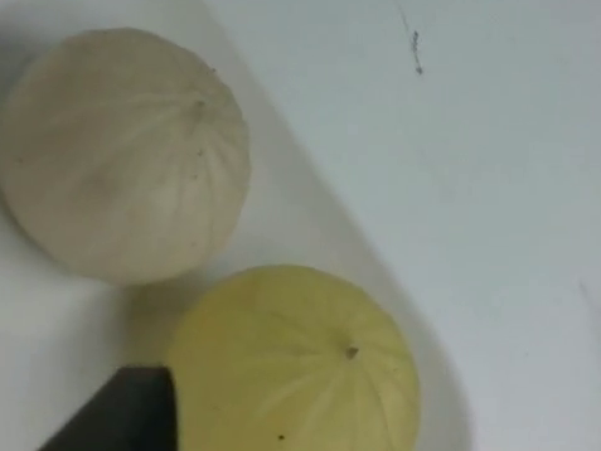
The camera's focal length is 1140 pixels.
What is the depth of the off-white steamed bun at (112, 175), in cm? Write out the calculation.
Actual span ≈ 4.6 cm
Opposite edges: (56, 261), (194, 53)
Span in the image = √((194 - 56)² + (261 - 53)²) = 250 px
Depth = focal length · actual span / span in the image = 1140 · 4.6 / 250 = 21.0 cm
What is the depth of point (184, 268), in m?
0.22
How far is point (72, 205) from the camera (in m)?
0.20
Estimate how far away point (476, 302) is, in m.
0.30
